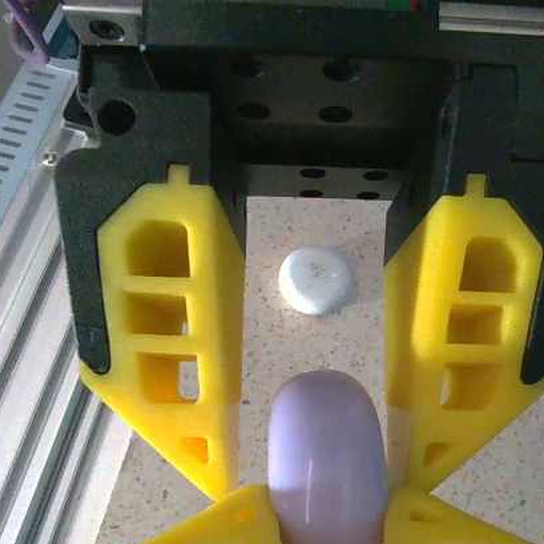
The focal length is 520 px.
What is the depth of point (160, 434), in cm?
9.5
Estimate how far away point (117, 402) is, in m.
0.093
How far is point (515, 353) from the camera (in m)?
0.095
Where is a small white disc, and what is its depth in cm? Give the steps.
Pixel: (314, 279)
Endpoints: (278, 281), (353, 281)
Span in pixels = 353 - 278 = 75 px
Actual span ~ 5.2 cm
Depth = focal length * actual span / span in pixels = 520 * 5.2 / 75 = 36.1 cm
